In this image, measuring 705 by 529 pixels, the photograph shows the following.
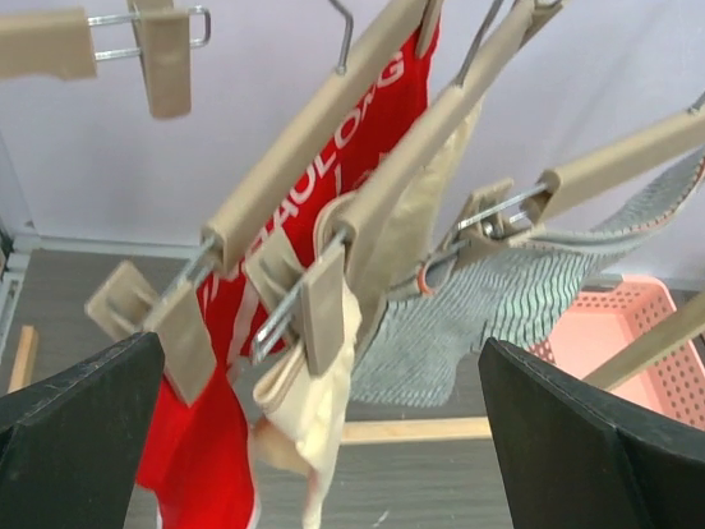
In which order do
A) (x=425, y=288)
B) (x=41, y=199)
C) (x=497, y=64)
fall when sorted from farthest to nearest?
(x=41, y=199), (x=497, y=64), (x=425, y=288)

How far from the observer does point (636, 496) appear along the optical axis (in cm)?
7.4

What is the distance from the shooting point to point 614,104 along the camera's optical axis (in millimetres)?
624

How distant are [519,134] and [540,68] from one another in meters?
0.086

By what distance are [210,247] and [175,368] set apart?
41 mm

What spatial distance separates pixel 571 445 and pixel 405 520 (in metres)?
0.567

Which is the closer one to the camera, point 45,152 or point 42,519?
point 42,519

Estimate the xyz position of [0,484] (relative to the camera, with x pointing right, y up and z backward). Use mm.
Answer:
(-49, -31, -73)

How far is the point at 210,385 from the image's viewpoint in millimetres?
206

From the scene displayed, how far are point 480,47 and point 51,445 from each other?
0.240m

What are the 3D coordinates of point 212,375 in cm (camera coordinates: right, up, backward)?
(-5.3, -4.2, -20.5)

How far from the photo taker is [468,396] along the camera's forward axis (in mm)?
708

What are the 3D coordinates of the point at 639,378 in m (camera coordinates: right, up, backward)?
(0.399, -0.160, -0.781)

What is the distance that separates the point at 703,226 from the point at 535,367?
0.855 meters

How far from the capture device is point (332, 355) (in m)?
0.205

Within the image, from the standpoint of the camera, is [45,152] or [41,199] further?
[41,199]

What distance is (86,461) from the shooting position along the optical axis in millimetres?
100

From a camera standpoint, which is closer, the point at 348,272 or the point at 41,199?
the point at 348,272

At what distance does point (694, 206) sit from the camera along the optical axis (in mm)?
782

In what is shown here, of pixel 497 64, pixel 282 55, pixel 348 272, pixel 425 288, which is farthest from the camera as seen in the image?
pixel 282 55

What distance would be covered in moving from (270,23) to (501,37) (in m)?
0.307

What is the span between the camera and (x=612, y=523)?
8.0cm

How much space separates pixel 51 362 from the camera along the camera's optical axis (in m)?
0.610
